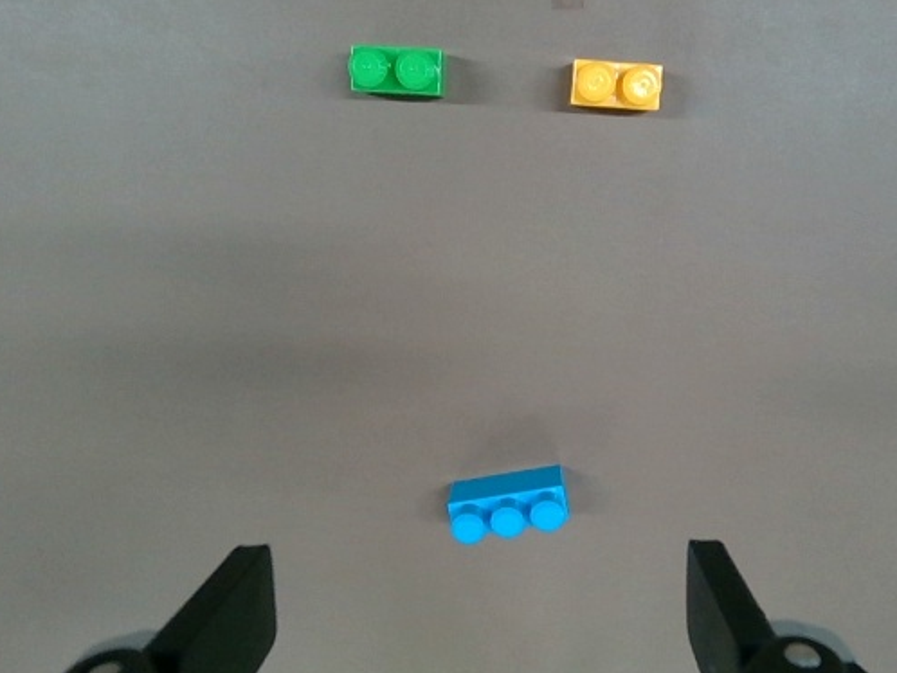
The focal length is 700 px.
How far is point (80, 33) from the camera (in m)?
0.510
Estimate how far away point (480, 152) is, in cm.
53.2
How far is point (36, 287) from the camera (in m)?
0.552
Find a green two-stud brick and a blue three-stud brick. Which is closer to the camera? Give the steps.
Green two-stud brick: at (398, 72), depth: about 47.1 cm
Blue three-stud brick: at (507, 502), depth: about 55.9 cm
Depths: 47.1 < 55.9
Closer to the camera: green two-stud brick
